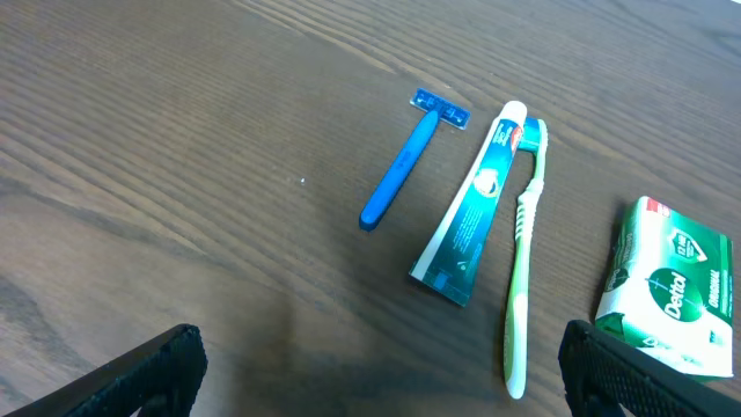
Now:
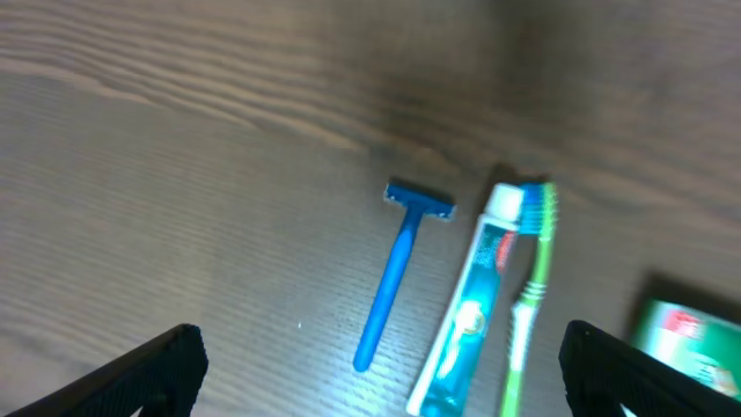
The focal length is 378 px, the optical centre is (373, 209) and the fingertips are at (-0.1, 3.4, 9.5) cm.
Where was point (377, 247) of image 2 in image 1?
[396, 134]
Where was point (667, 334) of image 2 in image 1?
[652, 213]
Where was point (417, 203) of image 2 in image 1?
[442, 101]
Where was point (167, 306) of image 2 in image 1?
[148, 134]
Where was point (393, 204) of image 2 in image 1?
[416, 107]
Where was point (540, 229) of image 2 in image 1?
[538, 144]
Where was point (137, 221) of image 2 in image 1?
[152, 63]
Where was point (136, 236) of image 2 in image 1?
[144, 73]
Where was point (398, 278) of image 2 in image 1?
[423, 146]
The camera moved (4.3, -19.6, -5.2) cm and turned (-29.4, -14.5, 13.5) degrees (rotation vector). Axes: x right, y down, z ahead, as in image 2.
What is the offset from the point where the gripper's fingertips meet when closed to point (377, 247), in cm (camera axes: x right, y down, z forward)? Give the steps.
Match in image 1: (396, 134)
Lens distortion: small
Corrected for the turn = (396, 134) rotated by (29.4, 14.5, -13.5) degrees = (466, -145)
Shift in y = -145 − 247 = -392 px
Pixels from centre = -145 − 209 = -354 px
Depth = (focal length × move down − pixels from centre × move ahead) / shift = (378 × (-19.6) − (-354) × (-5.2)) / (-392) = (-7408.8 − 1840.8) / (-392) = -9249.6 / (-392) = 23.6 cm
Right of the camera = (x − centre x) × depth / focal length = (377 − 373) × 23.6 / 378 = 0.2 cm
Down from the camera = (y − centre y) × depth / focal length = (247 − 209) × 23.6 / 378 = 2.4 cm
Offset = (right, down, depth) − fingertips = (0.2, 2.4, 23.6) − (-0.1, 3.4, 9.5) = (0.3, -1.0, 14.1) cm
Is that point where the fingertips would close? no
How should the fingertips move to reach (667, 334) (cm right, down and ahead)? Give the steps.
Match in image 1: (652, 213)
Lens distortion: small
Corrected for the turn = (652, 213) rotated by (29.4, 14.5, -13.5) degrees = (901, -163)
Shift in y = -163 − 334 = -497 px
Pixels from centre = -163 − 209 = -372 px
Depth = (focal length × move down − pixels from centre × move ahead) / shift = (378 × (-19.6) − (-372) × (-5.2)) / (-497) = (-7408.8 − 1934.4) / (-497) = -9343.2 / (-497) = 18.8 cm
Right of the camera ≈ 14.9 cm
Down from the camera ≈ 6.3 cm
Offset = (right, down, depth) − fingertips = (14.9, 6.3, 18.8) − (-0.1, 3.4, 9.5) = (15.0, 2.9, 9.3) cm
Is that point where the fingertips would close? no
